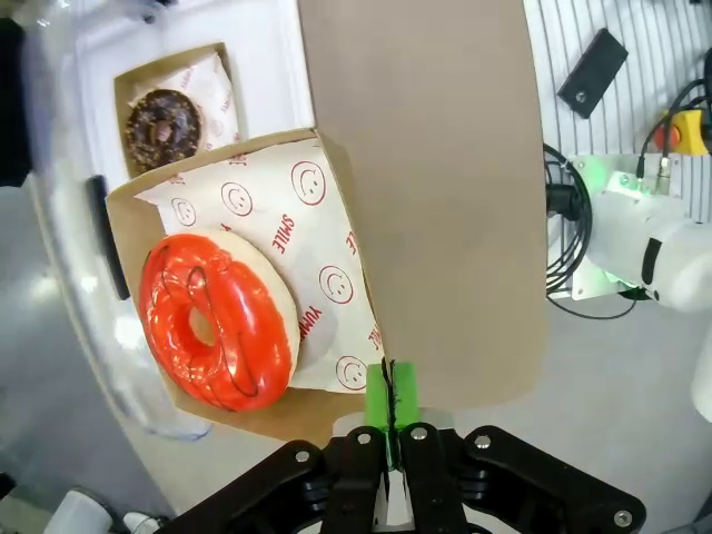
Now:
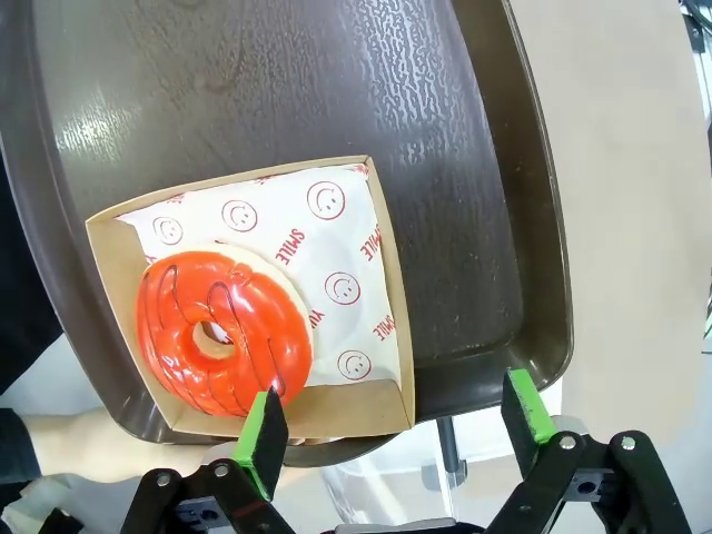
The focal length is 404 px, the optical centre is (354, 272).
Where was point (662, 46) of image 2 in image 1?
out of view
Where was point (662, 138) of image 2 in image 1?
[460, 38]
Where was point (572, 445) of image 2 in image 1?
on the gripper
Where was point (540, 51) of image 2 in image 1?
out of view
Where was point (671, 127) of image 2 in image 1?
[473, 28]
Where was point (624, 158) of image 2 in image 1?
[408, 56]
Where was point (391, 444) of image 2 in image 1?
hidden
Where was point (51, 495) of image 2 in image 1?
out of view
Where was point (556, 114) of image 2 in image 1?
[329, 16]
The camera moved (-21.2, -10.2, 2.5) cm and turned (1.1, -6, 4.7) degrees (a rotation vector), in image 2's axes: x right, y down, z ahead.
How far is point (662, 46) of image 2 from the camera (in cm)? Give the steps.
In image 1: out of view, so can't triangulate
Depth ≈ 29.9 cm
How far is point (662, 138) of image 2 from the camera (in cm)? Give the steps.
In image 1: (460, 38)
Lens distortion: too large to triangulate
Depth ≈ 33.6 cm
